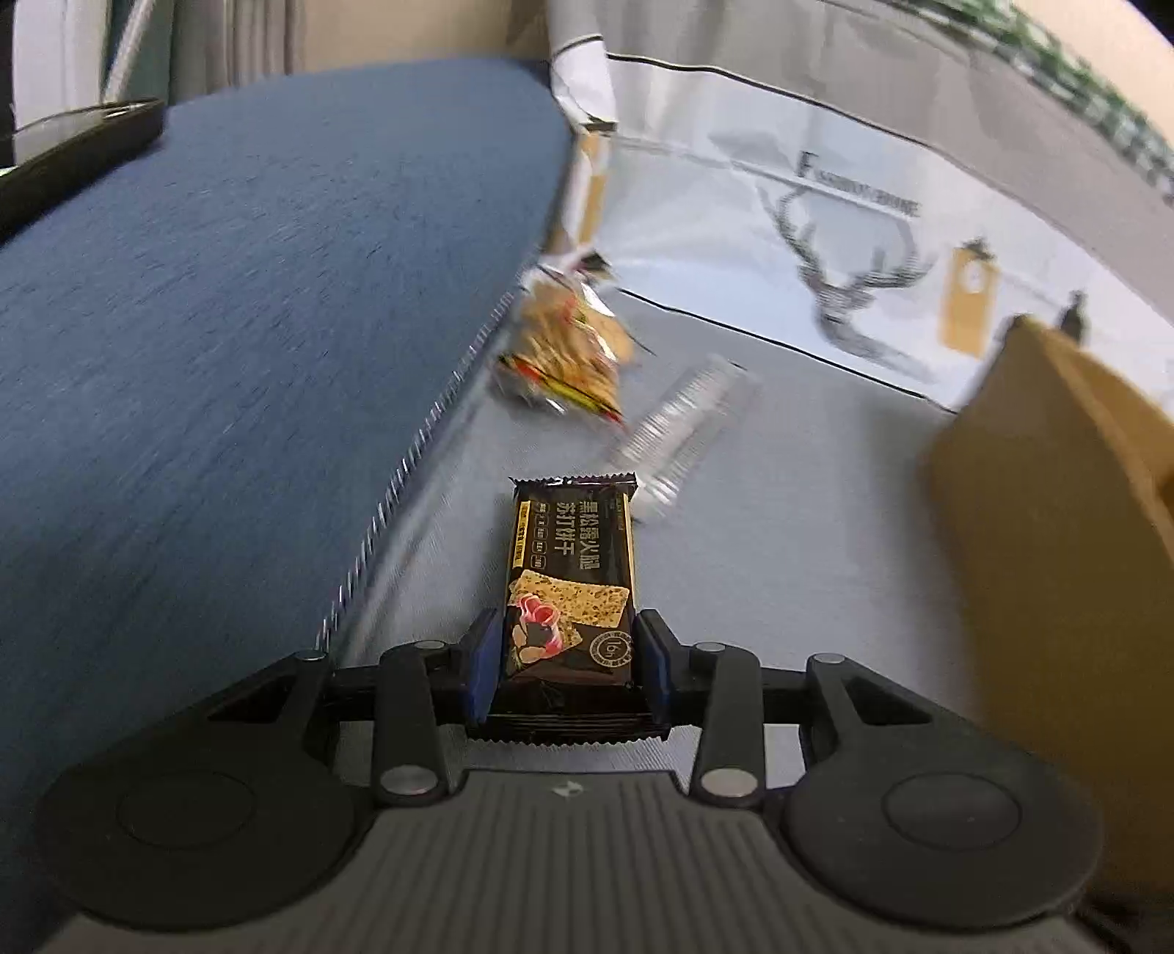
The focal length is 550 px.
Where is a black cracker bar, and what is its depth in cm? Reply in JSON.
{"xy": [571, 580], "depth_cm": 14.9}
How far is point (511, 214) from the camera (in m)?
0.261
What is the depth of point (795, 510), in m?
0.268
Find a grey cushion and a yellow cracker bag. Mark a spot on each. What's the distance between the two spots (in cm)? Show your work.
Grey cushion: at (792, 558), depth ≈ 24.5 cm
Yellow cracker bag: at (565, 359), depth ≈ 27.7 cm
Gap in the image plane ≈ 14.7 cm
Depth gap = 27.7 - 24.5 = 3.2 cm
Total distance = sqrt(gap in the image plane^2 + depth gap^2) = sqrt(14.7^2 + 3.2^2) = 15.0 cm
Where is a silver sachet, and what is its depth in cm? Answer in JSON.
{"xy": [682, 433], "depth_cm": 28.4}
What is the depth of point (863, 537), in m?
0.263
